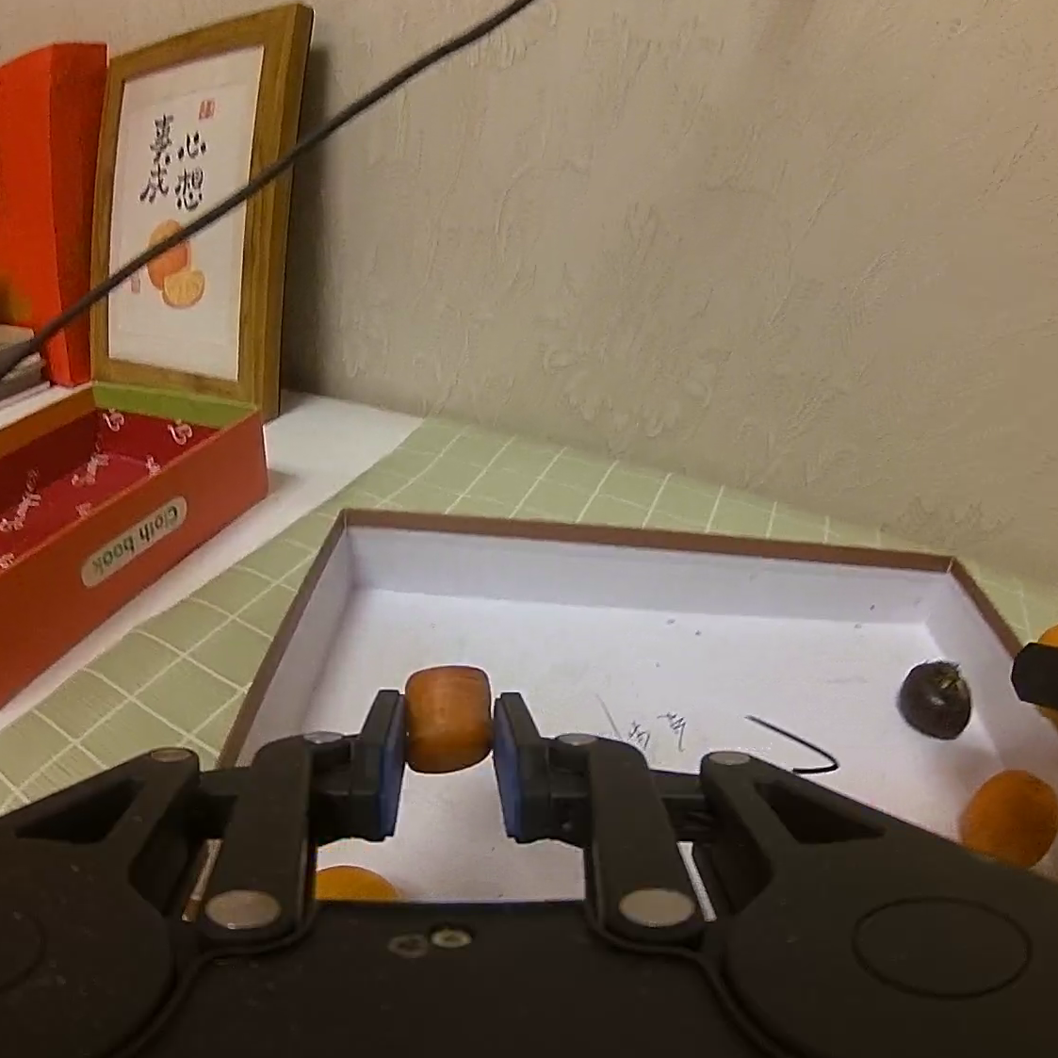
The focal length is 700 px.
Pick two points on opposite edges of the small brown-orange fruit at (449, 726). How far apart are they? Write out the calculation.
Real size ≈ 2.3 cm
Endpoints: (448, 666), (450, 773)
Apparent size = √((450 - 448)² + (773 - 666)²) = 107 px
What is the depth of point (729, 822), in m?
0.08
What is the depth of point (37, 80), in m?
0.47
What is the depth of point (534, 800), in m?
0.10
